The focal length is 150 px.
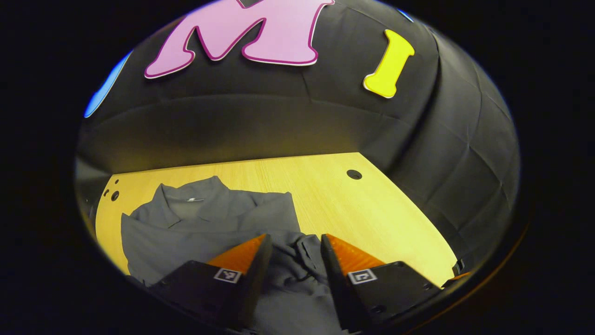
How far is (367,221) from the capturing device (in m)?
0.31

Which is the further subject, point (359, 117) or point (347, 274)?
point (359, 117)

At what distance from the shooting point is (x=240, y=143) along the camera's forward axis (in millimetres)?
377

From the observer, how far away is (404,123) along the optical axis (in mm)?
432

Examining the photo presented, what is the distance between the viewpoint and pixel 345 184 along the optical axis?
413 mm

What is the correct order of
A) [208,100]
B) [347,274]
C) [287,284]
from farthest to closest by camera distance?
[208,100]
[287,284]
[347,274]

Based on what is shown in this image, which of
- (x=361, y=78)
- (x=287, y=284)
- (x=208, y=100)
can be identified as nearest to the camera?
(x=287, y=284)

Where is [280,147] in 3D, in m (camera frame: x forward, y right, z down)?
(0.438, -0.051, -0.081)

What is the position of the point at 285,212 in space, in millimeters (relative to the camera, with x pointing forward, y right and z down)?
(307, -24, 100)

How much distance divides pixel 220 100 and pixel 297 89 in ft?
0.56

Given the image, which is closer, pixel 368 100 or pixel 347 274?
pixel 347 274

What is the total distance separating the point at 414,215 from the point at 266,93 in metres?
0.54

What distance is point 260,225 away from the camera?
0.900 ft

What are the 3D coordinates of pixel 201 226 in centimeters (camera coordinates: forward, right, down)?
(24.2, -19.5, 12.7)

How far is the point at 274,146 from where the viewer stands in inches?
16.82

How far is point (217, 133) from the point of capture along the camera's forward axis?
1.053 ft

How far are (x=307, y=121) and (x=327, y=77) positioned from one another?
5.77 inches

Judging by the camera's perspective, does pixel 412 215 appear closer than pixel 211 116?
No

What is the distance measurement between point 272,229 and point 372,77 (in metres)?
0.48

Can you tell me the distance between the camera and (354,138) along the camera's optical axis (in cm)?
49.3

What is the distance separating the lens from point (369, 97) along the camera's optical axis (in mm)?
346

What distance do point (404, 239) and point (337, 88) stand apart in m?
0.45

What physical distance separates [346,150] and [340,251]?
49.5 cm
